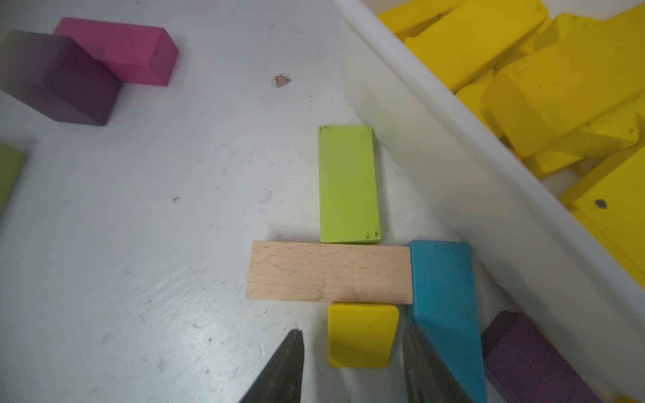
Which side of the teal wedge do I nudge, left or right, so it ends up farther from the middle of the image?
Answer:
left
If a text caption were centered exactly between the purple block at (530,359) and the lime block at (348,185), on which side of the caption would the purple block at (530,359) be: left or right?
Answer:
right
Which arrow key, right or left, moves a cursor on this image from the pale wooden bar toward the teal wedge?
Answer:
right
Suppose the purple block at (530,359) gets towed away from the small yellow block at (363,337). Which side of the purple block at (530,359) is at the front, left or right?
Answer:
right
